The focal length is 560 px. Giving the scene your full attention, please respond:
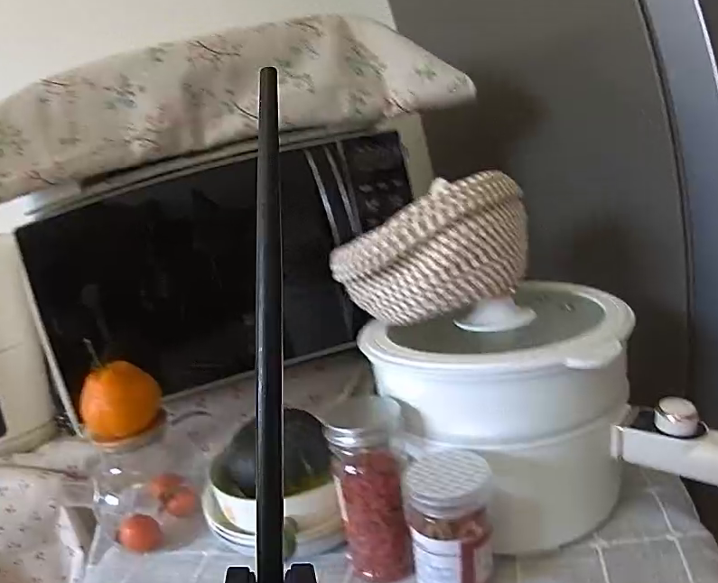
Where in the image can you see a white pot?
(504, 420)

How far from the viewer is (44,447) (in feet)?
1.960

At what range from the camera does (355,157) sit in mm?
621

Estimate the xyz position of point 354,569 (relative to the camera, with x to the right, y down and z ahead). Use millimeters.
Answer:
(1, 230, 422)

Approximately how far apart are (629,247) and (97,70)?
588mm

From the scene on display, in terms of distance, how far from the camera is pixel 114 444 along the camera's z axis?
479 millimetres

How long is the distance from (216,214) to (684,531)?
1.802ft

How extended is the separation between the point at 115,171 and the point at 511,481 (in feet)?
1.603

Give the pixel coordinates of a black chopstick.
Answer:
(267, 347)

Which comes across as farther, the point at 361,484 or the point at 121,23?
the point at 121,23

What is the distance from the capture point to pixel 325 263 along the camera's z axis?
0.636 m

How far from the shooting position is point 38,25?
753mm

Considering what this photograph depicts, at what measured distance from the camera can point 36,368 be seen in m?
0.626

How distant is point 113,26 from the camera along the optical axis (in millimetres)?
795

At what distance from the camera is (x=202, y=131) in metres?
0.558

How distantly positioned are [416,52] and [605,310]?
13.46 inches

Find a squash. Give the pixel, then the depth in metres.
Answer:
(303, 450), 0.475 metres

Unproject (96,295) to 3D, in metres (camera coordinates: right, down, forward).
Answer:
(-0.277, -0.006, 0.551)

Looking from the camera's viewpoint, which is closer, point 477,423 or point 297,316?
point 477,423

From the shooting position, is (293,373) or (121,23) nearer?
(293,373)
